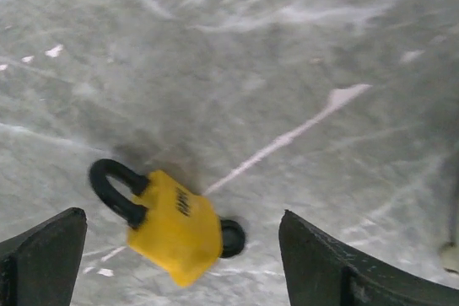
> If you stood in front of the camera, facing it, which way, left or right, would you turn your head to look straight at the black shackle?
Right
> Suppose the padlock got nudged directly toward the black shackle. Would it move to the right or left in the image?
Left
